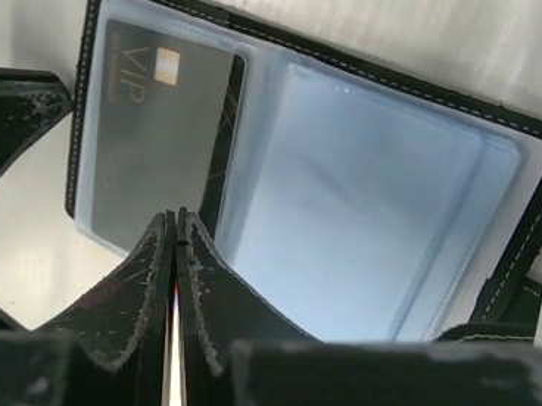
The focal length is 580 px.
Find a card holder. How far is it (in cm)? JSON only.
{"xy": [383, 200], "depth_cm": 15.9}
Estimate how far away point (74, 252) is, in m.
0.254
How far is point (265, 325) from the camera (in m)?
0.079
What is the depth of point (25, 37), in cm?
23.4
